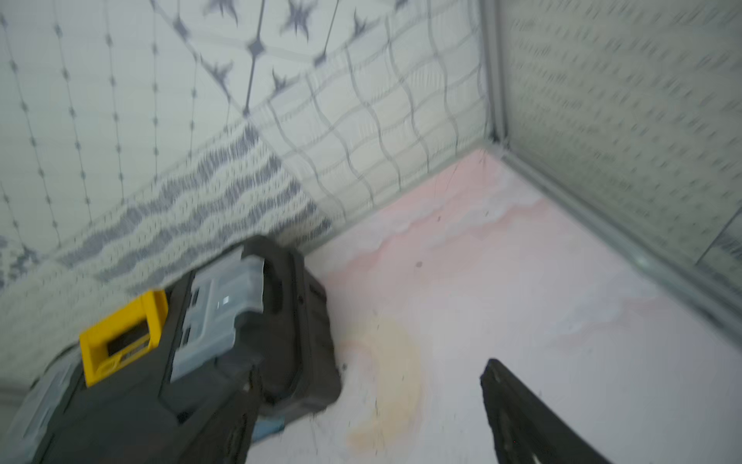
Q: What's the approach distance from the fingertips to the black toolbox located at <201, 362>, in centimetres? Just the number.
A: 11.3
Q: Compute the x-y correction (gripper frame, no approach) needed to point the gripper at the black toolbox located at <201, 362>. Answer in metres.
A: 0.168 left; 0.141 down
